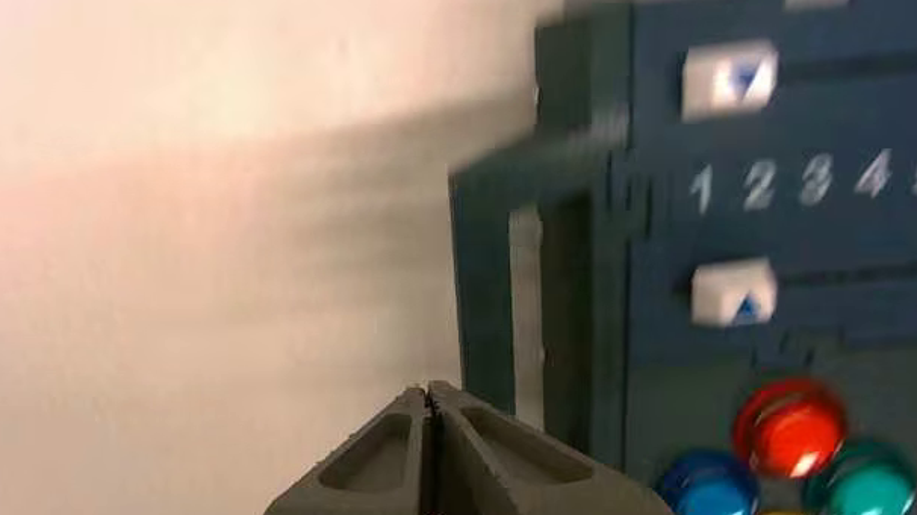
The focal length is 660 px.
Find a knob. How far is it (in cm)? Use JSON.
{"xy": [789, 426], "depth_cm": 20.1}
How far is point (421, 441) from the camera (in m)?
0.107
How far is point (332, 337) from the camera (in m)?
0.294
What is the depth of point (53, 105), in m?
0.264
